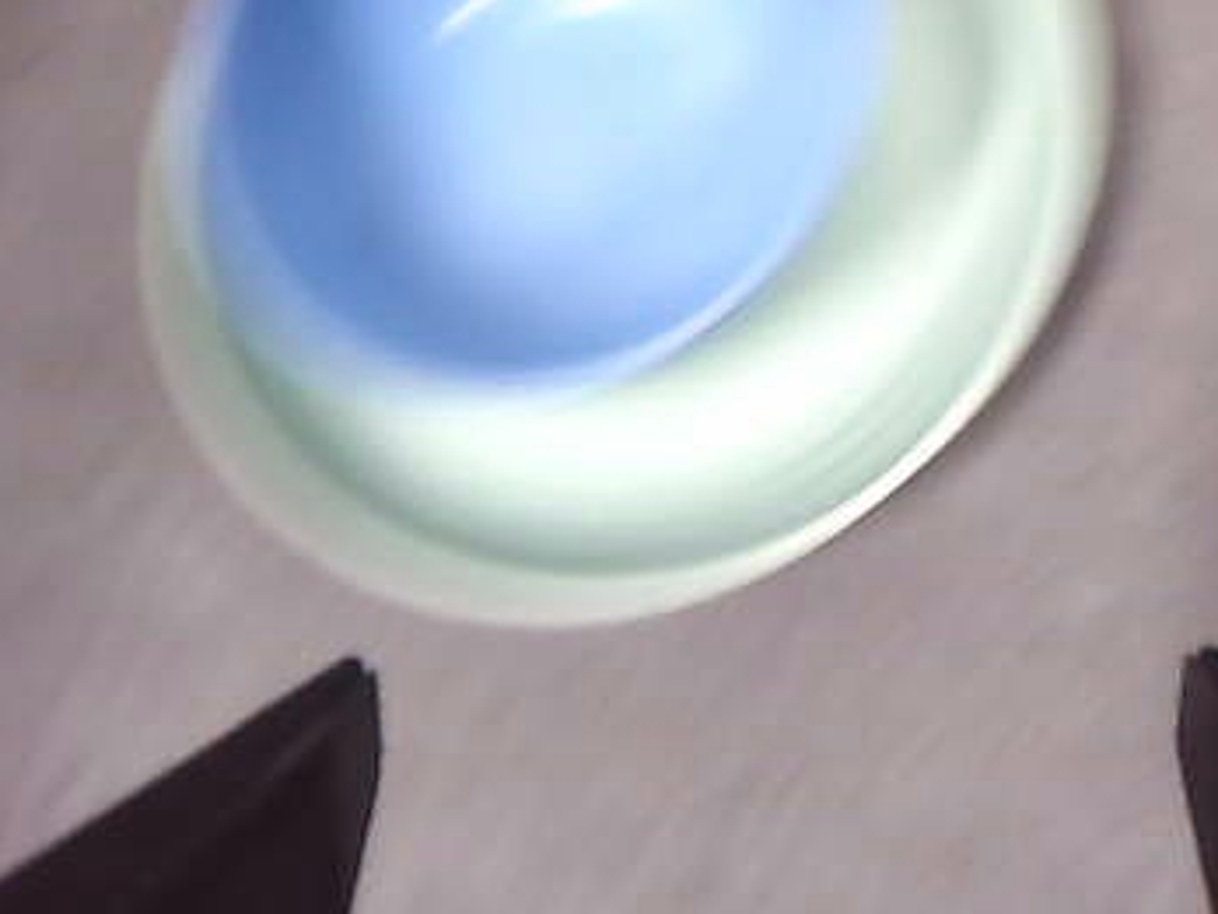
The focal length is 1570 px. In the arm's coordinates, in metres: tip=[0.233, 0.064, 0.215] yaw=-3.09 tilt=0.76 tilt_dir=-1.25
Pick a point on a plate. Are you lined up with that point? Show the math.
Plate: pixel (652, 492)
Spot straight below the gripper: (1026, 833)
Gap right in the image ≈ -0.075 m
Gap up in the image ≈ 0.068 m
Image right, in the arm's axes = (cos(yaw), sin(yaw)) = (cos(-3.09), sin(-3.09)) = (-0.999, -0.052)
Image up, in the arm's axes = (-sin(yaw), cos(yaw)) = (0.052, -0.999)
Move = gap right * image right + gap up * image up = -0.075 * (-0.999, -0.052) + 0.068 * (0.052, -0.999) = (0.078, -0.064) m
New position = tip + move = (0.233, 0.064) + (0.078, -0.064) = (0.311, 0.000) m
Length of the move = sqrt(0.078^2 + (-0.064)^2) = 0.101 m
Lined up (within 0.02 m)? 0.101 >= 0.02, so no
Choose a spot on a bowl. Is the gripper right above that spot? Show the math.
Bowl: pixel (533, 50)
Spot straight below the gripper: (1026, 833)
Gap right in the image ≈ -0.105 m
Gap up in the image ≈ 0.175 m
Image right, in the arm's axes = (cos(yaw), sin(yaw)) = (cos(-3.09), sin(-3.09)) = (-0.999, -0.052)
Image up, in the arm's axes = (-sin(yaw), cos(yaw)) = (0.052, -0.999)
Move = gap right * image right + gap up * image up = -0.105 * (-0.999, -0.052) + 0.175 * (0.052, -0.999) = (0.114, -0.169) m
New position = tip + move = (0.233, 0.064) + (0.114, -0.169) = (0.347, -0.105) m
Length of the move = sqrt(0.114^2 + (-0.169)^2) = 0.204 m
Lined up (within 0.02 m)? 0.204 >= 0.02, so no
